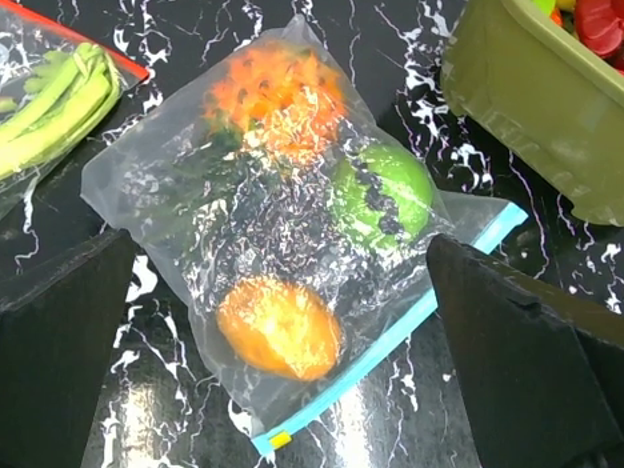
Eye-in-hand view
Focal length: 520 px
From the viewpoint of someone standing in front of the camera but facing toward the lens, on which side, left or right, does the yellow-orange fruit @ (279, 327) sit relative to the green ball?
=> right
Would a left-to-right scan of this photo reach the green ball before the orange pineapple?
=> no
Pulling a string tight with the orange pineapple as the anchor and the orange-red zip @ (16, 10) as the far end, which way does it stretch in the image, left or right?
=> left
